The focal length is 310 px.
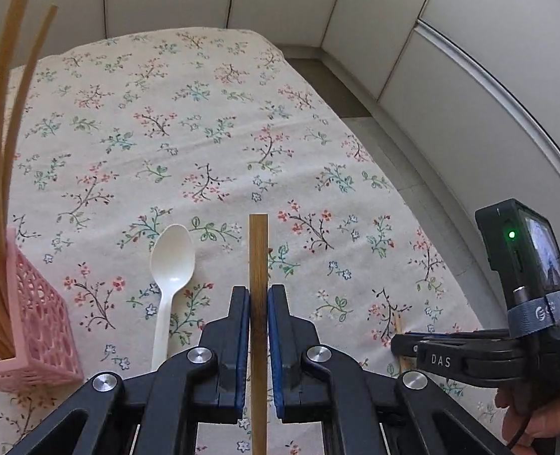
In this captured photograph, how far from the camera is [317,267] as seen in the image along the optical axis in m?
0.28

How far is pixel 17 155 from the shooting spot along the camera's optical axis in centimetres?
25.3

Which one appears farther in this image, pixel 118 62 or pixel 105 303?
pixel 118 62

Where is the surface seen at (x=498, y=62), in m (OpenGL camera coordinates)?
(0.521, 0.376, -0.514)

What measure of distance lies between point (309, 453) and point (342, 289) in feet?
0.48

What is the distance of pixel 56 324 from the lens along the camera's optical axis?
163 mm

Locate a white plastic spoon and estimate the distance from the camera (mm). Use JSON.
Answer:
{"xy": [169, 285], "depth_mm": 223}

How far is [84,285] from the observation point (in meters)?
0.21

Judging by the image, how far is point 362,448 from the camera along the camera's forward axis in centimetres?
4.6

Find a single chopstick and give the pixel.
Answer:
(257, 265)

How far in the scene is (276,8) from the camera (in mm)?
873

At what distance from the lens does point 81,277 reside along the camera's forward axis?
0.21 metres

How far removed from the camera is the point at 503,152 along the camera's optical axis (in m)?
0.59

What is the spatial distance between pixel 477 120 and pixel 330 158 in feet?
1.78

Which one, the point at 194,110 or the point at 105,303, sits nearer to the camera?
the point at 105,303

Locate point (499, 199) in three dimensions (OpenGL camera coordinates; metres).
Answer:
(0.553, 0.064, -0.635)

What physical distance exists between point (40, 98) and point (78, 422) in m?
0.44

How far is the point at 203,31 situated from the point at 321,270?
0.46 m

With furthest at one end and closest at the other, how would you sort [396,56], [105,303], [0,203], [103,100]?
[396,56] → [103,100] → [105,303] → [0,203]

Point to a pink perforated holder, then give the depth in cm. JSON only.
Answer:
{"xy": [3, 315], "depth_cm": 12.3}
